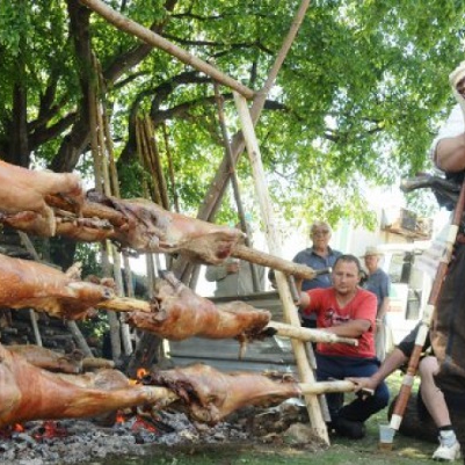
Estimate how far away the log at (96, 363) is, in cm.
548.0
